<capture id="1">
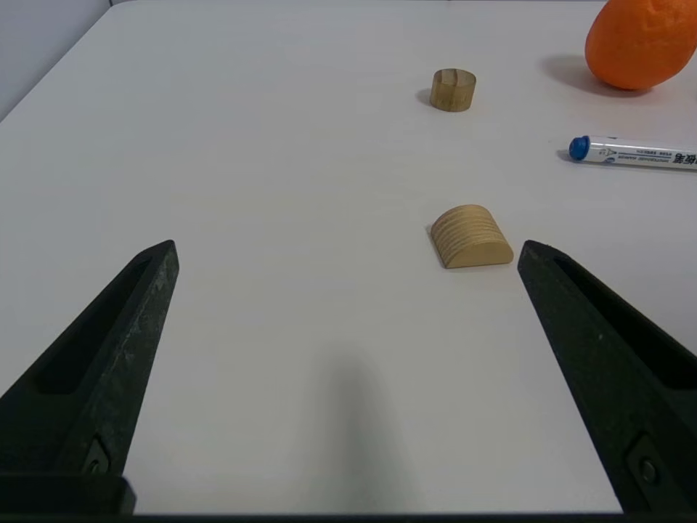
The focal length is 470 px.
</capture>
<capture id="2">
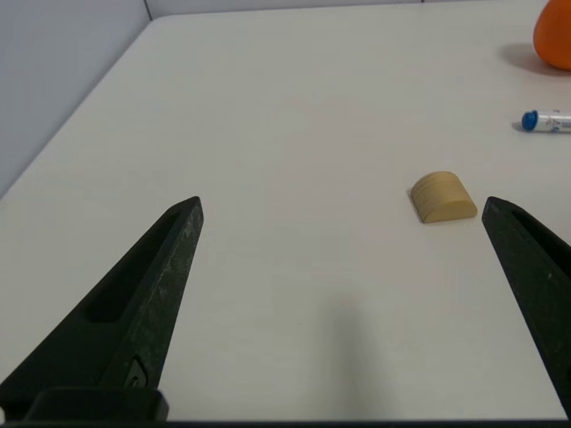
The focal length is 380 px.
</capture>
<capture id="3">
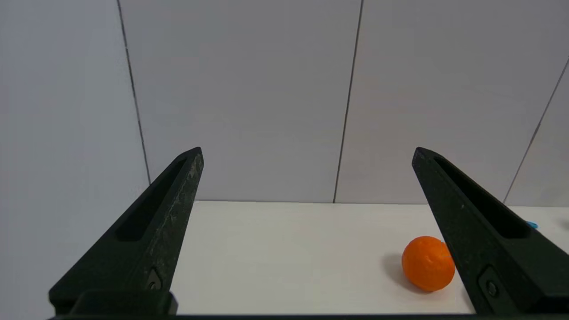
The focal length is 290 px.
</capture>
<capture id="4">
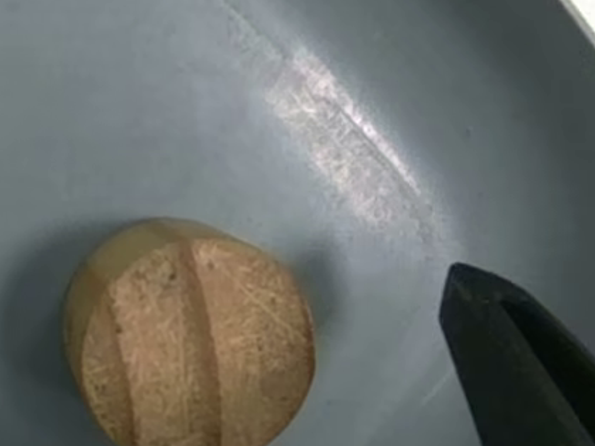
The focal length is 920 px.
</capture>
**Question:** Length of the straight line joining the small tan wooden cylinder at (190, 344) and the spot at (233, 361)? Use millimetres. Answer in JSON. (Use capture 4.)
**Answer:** {"value_mm": 6}

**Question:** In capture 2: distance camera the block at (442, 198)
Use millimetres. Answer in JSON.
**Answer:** {"value_mm": 235}

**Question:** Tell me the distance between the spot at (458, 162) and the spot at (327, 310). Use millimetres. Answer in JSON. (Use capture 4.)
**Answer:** {"value_mm": 30}

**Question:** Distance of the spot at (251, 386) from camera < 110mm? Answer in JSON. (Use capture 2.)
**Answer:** {"value": false}

